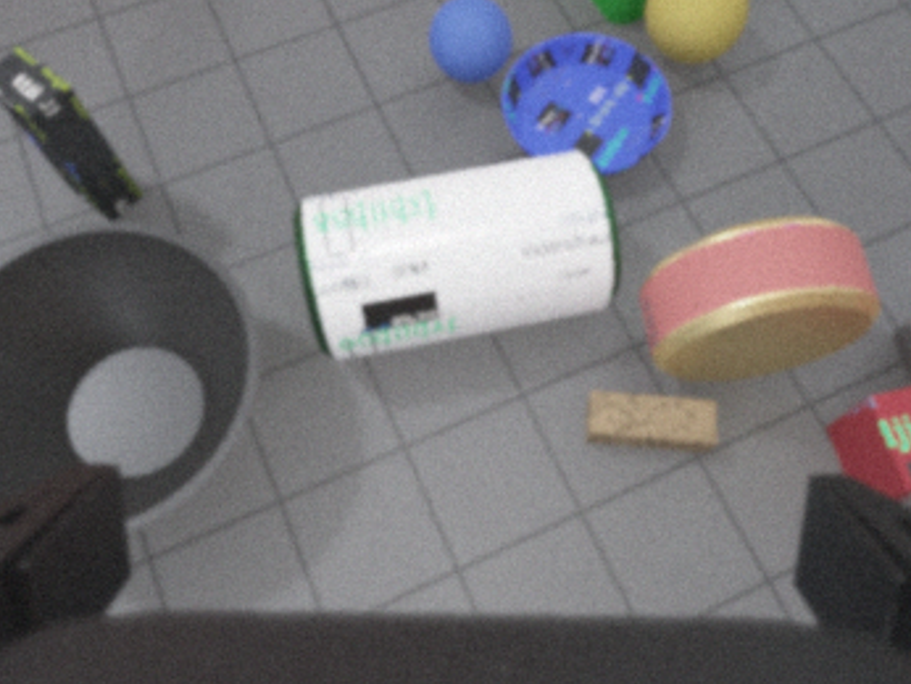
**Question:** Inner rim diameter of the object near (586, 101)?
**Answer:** about 3.0 inches

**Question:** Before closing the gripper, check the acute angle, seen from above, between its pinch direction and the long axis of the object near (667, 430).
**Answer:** about 4 degrees

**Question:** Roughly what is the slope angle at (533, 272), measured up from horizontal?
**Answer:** about 48 degrees

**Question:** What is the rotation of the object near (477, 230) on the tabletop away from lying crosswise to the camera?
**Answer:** about 11 degrees

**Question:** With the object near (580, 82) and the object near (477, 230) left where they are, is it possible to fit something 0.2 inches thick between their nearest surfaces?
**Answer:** yep

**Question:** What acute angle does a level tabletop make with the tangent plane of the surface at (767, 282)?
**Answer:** about 14 degrees

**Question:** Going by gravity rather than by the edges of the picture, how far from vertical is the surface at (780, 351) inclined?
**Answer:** about 0 degrees

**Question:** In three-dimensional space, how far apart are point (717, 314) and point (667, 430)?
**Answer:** about 2.5 inches

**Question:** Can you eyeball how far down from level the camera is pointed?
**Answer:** about 69 degrees

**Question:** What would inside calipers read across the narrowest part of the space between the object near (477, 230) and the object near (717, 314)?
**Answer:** about 0.3 inches

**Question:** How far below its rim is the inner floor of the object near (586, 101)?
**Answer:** about 0.5 inches

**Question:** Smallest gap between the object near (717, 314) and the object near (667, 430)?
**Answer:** about 0.3 inches

